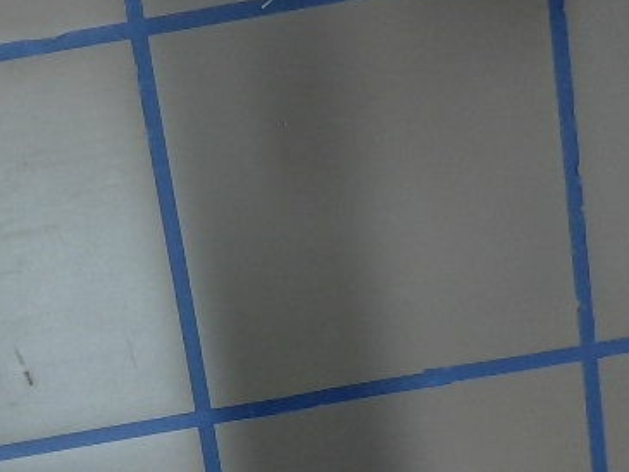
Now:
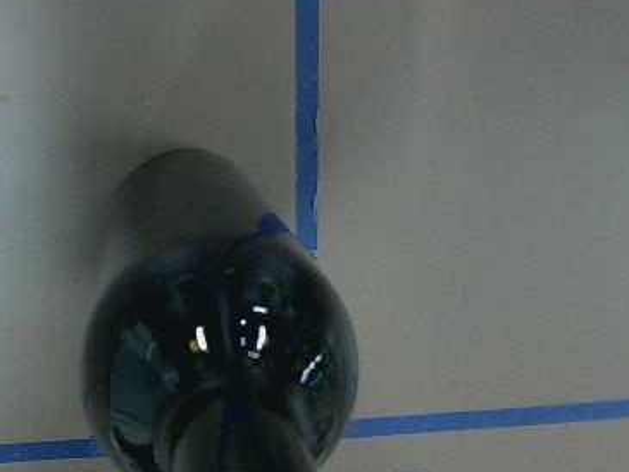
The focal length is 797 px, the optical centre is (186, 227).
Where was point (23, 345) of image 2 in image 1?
[370, 303]
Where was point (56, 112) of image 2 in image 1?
[387, 126]
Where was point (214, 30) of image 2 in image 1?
[495, 54]
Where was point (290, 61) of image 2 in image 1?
[551, 70]
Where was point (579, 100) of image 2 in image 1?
out of view
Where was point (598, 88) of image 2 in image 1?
out of view
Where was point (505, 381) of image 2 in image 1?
out of view
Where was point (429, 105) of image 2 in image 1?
out of view
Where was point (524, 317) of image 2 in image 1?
out of view
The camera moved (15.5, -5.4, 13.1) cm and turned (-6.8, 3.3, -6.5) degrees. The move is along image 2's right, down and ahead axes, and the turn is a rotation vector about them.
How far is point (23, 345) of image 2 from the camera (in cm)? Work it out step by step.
Match in image 1: (370, 303)
Lens distortion: small
Corrected for the turn = (370, 303) rotated by (6.8, -3.3, 6.5) degrees = (317, 225)
Parallax in x = 317 - 23 = 294 px
Pixels from centre = 317 - 186 = 131 px
Depth = (focal length × move right - pixels from centre × move ahead) / parallax = (797 × 15.5 - 131 × 13.1) / 294 = (12353.5 - 1716.1) / 294 = 10637.4 / 294 = 36.2 cm
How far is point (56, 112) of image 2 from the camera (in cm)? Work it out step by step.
Match in image 1: (387, 126)
Lens distortion: small
Corrected for the turn = (387, 126) rotated by (6.8, -3.3, 6.5) degrees = (358, 51)
Parallax in x = 358 - 56 = 302 px
Pixels from centre = 358 - 186 = 172 px
Depth = (focal length × move right - pixels from centre × move ahead) / parallax = (797 × 15.5 - 172 × 13.1) / 302 = (12353.5 - 2253.2) / 302 = 10100.3 / 302 = 33.4 cm
